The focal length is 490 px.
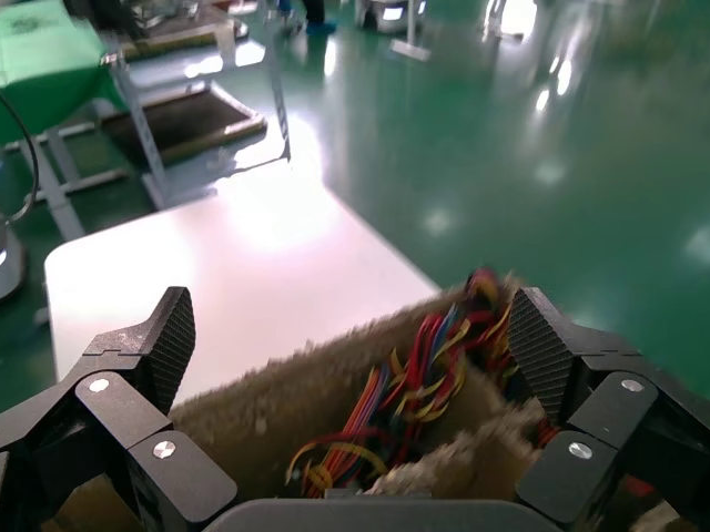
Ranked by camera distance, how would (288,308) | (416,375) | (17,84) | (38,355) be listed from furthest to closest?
1. (38,355)
2. (17,84)
3. (288,308)
4. (416,375)

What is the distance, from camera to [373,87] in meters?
3.21

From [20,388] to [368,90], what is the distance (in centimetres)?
257.9

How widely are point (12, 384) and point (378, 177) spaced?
5.601 ft

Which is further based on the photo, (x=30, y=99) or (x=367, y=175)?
(x=367, y=175)

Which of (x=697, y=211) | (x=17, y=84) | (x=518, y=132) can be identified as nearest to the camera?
(x=17, y=84)

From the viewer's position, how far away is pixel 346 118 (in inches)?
113.78

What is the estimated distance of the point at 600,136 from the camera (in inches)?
99.01

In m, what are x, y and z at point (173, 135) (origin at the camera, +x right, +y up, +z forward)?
(-0.725, 0.520, 1.883)

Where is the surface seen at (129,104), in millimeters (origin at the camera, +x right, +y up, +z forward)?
(-657, 470, 1361)

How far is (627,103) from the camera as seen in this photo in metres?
2.77

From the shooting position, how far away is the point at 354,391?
366 millimetres

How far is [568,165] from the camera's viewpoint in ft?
7.66

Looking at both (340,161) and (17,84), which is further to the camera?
(340,161)

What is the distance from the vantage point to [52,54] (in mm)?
1304

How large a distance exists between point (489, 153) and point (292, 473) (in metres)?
2.35

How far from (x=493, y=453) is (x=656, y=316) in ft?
5.13

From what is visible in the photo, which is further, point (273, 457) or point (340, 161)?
point (340, 161)

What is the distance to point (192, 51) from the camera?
161.5 cm

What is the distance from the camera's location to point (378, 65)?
3502 millimetres

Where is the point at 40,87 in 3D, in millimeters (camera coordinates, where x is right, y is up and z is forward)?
(-824, 470, 1204)

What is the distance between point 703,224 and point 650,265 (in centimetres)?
36.1

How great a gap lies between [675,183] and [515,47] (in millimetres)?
1853
